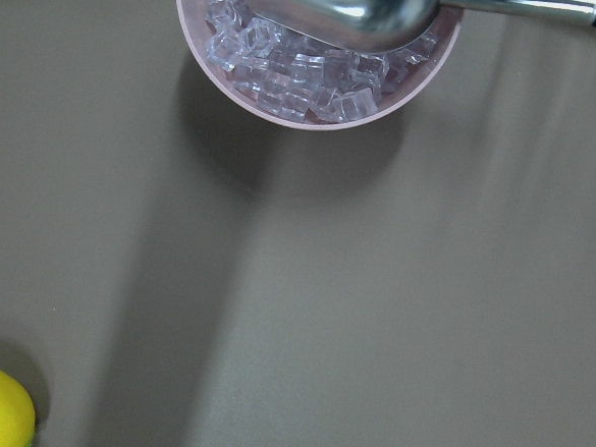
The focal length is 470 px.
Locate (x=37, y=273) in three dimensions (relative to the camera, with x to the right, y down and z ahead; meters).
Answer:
(-0.227, 0.043, 0.408)

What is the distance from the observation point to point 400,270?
1.344ft

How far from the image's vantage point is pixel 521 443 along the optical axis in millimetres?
409

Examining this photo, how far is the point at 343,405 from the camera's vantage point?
1.339 ft

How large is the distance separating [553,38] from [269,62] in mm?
256

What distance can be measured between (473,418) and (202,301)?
0.255 metres

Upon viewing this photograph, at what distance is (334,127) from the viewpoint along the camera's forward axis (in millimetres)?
314

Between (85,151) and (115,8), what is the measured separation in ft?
0.422

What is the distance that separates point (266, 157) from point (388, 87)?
119mm

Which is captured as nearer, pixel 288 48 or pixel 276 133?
pixel 288 48

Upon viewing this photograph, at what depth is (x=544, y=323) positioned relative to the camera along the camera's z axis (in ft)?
1.345

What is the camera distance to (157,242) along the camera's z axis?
40.9 cm

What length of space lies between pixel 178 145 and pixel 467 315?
0.953 ft

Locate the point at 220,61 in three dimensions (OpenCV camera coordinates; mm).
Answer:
(-58, -121, 349)

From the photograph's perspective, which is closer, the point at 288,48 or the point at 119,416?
the point at 288,48

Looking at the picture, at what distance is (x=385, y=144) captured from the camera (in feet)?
1.348

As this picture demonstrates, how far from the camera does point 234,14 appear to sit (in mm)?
355

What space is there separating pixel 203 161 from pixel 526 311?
0.309m

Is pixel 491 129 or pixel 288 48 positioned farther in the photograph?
pixel 491 129

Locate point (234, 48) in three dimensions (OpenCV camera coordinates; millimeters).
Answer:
(-47, -132, 352)

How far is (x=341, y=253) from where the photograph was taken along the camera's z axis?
1.344ft
